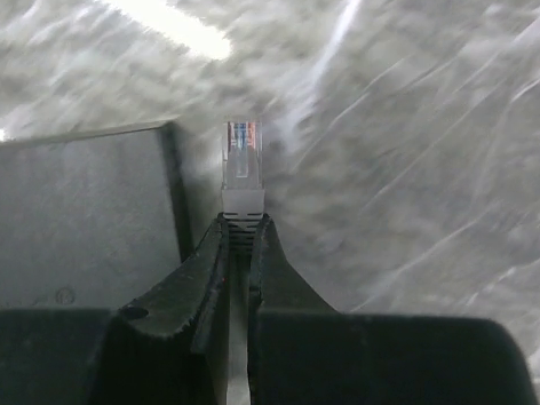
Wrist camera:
point-to-point distance the plug at (x=243, y=164)–the spot at pixel (x=18, y=73) (inches) = 3.0
the plug at (x=243, y=164) depth estimate (inches) = 5.3
range to the dark switch at (x=33, y=206) (inches) = 5.1
sensor-to-spot at pixel (x=511, y=69) distance (inches) = 5.6
the spot at pixel (x=462, y=42) depth estimate (inches) = 5.5
the spot at pixel (x=18, y=73) z-depth (inches) = 5.3
distance between the spot at pixel (x=66, y=199) and the dark switch at (x=33, y=206) (inches) = 0.4
